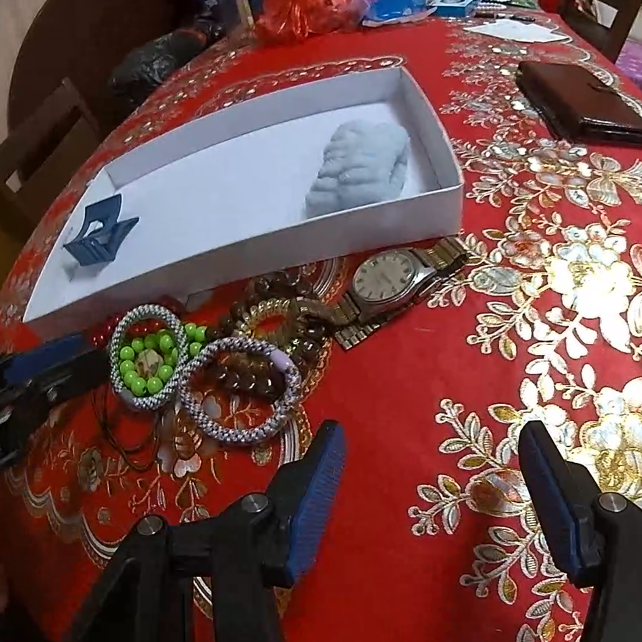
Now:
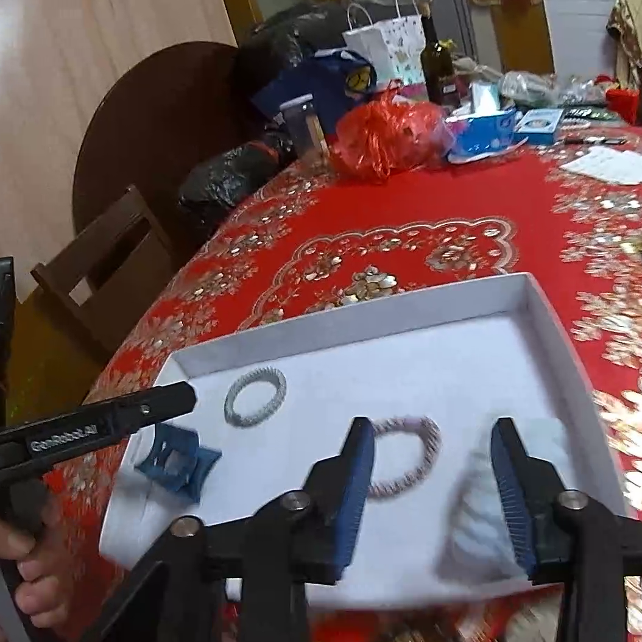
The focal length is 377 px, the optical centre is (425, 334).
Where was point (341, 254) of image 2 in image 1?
[256, 87]
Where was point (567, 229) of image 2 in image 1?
[453, 60]
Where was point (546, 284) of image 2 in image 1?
[423, 87]
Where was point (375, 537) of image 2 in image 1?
[252, 232]
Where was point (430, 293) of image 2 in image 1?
[321, 84]
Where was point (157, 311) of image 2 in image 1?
[89, 164]
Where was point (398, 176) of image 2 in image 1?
[315, 39]
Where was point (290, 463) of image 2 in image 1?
[193, 206]
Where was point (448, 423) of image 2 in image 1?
hidden
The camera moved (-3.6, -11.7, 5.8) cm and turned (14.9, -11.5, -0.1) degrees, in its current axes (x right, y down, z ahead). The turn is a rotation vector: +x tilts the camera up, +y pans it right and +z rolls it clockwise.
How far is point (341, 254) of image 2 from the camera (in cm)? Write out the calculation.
In image 1: (256, 87)
Lens distortion: too large to triangulate
Estimated depth ≈ 43.2 cm
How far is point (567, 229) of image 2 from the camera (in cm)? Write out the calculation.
In image 1: (453, 60)
Lens distortion: too large to triangulate
Estimated depth ≈ 37.3 cm
